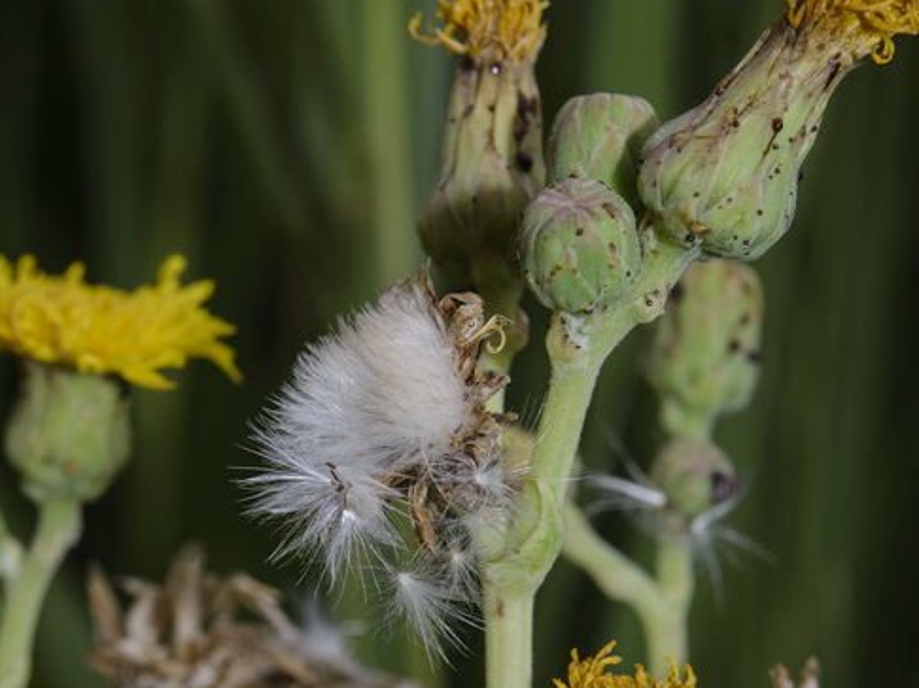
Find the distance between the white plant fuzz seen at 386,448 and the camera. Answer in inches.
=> About 6.6in
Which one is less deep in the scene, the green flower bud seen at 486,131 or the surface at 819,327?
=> The green flower bud seen at 486,131
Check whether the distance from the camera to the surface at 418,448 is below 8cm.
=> No
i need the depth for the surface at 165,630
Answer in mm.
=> About 214mm
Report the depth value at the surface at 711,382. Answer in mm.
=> About 208mm
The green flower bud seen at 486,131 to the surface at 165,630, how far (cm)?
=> About 5.3cm
